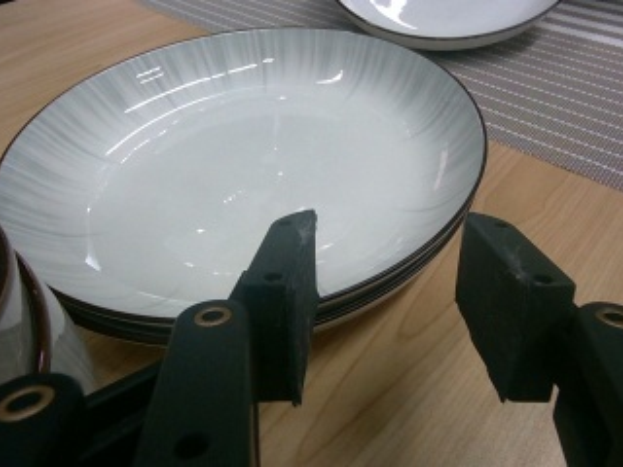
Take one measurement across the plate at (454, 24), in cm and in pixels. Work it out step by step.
Real size ≈ 11.4 cm
Edges: (357, 25), (532, 25)
Size in pixels = 532 − 357 = 175 px
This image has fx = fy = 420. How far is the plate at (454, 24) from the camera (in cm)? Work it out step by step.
Distance from the camera = focal length × real size / size in pixels = 420 × 11.4 / 175 = 27.4 cm
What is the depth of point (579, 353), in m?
0.065
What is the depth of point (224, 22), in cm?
33.4
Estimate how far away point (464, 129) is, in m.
0.167
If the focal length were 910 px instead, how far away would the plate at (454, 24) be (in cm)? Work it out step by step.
Distance from the camera = focal length × real size / size in pixels = 910 × 11.4 / 175 = 59.3 cm
